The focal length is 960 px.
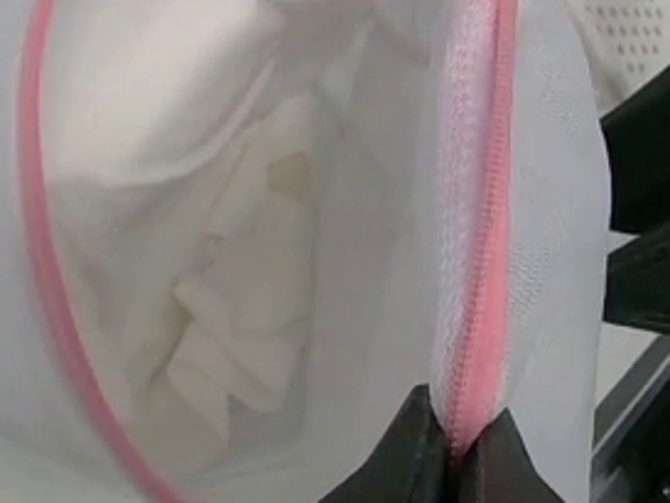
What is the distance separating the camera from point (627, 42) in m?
0.518

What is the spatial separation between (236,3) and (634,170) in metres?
0.133

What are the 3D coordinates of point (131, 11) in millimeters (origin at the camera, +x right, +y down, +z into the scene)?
(-44, -53, 226)

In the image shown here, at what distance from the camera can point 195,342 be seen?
1.035ft

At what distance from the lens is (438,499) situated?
99mm

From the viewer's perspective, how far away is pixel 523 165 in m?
0.142

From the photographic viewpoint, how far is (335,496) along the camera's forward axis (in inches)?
3.91

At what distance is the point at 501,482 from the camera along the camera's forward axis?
10.0cm

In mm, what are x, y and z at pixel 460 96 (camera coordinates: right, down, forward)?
(19, -23, 146)

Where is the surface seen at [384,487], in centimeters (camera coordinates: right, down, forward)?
(0.5, 2.5, 10.2)

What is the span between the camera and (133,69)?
0.228 meters

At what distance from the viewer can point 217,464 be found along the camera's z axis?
1.070 feet

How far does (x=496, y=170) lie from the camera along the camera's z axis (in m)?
0.137
